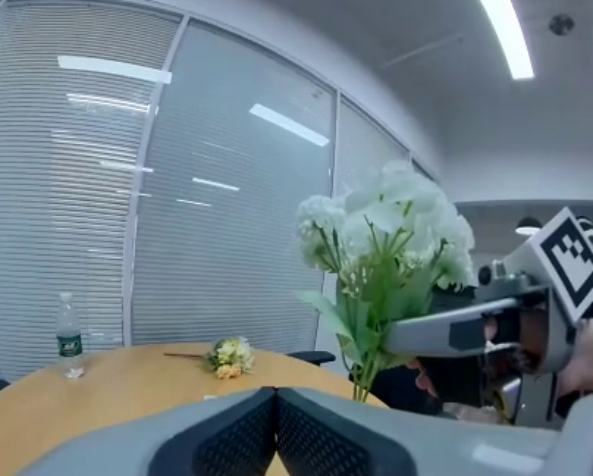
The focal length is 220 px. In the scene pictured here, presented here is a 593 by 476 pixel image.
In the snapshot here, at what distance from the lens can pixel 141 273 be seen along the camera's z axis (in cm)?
78.1

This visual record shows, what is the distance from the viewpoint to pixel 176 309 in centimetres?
85.8

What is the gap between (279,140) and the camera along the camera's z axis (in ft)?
4.115

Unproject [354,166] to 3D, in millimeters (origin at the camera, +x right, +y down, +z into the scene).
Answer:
(436, -542, 1667)

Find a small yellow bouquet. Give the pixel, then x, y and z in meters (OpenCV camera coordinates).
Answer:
(231, 357), at (-0.197, 0.360, 0.586)

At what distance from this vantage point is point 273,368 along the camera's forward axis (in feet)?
2.144

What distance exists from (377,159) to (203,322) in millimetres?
1834

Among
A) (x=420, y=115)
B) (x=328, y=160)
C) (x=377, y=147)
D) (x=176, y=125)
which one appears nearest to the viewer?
(x=176, y=125)

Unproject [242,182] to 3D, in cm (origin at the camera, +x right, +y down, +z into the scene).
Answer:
(-26.5, -28.2, 110.1)

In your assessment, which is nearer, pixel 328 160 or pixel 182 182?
pixel 182 182

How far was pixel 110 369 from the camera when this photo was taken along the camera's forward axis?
0.439m

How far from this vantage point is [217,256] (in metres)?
0.998

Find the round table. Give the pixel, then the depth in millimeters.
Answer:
(85, 401), 281 millimeters

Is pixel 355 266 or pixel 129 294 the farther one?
pixel 129 294

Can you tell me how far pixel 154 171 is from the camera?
84.4cm

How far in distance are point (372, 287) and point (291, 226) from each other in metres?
1.116

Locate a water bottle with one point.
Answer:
(69, 337)

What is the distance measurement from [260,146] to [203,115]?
1.087 ft

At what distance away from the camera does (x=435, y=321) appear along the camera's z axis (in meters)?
0.128

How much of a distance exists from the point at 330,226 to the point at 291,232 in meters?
1.089
